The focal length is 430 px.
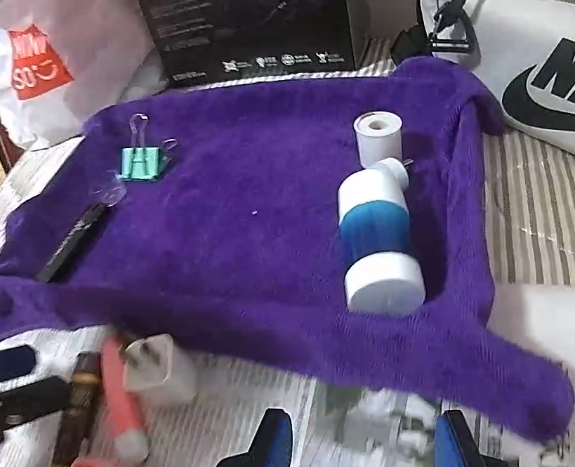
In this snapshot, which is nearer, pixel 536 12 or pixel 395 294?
pixel 395 294

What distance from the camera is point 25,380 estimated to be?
23.7 centimetres

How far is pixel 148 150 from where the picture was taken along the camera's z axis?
0.337 m

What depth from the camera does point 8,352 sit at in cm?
20.9

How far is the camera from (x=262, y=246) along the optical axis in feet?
0.844

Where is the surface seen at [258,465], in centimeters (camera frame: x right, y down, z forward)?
(-0.8, 5.1, 8.5)

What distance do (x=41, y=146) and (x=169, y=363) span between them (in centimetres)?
42.5

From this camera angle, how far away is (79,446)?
0.633 feet

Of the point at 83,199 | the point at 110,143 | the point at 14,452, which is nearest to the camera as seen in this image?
the point at 14,452

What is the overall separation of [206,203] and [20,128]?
13.86 inches

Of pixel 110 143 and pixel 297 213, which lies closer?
pixel 297 213

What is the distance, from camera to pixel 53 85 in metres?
0.389

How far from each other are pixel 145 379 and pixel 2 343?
18.0 cm

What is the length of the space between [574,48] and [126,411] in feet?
1.059

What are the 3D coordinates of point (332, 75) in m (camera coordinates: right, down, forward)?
(0.039, -0.157, 0.404)

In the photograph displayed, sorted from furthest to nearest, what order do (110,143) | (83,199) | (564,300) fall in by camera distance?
(110,143), (83,199), (564,300)

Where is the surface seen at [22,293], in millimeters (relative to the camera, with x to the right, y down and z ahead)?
(-184, 31, 254)

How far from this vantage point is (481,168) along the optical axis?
0.222m

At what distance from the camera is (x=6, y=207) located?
1.382 feet

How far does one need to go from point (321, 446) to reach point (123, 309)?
124 millimetres

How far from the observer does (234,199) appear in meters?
0.294

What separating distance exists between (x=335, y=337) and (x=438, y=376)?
4.6cm
